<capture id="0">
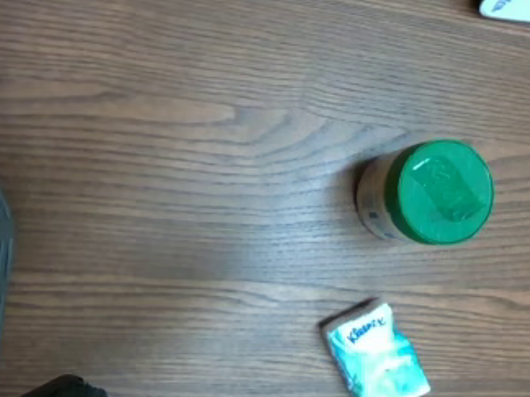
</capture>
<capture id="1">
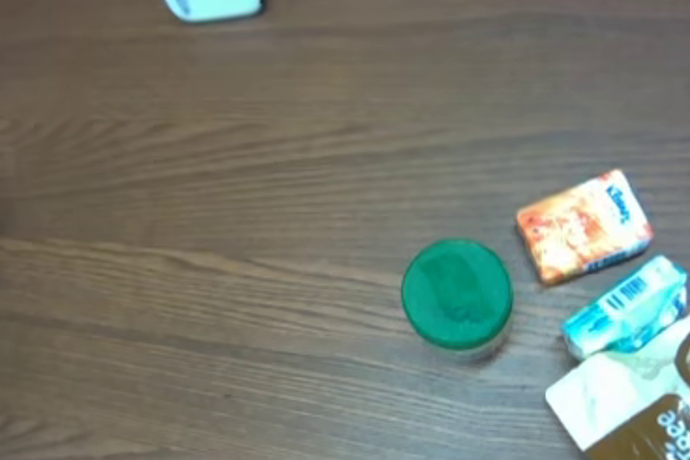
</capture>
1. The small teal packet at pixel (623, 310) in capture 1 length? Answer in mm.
79
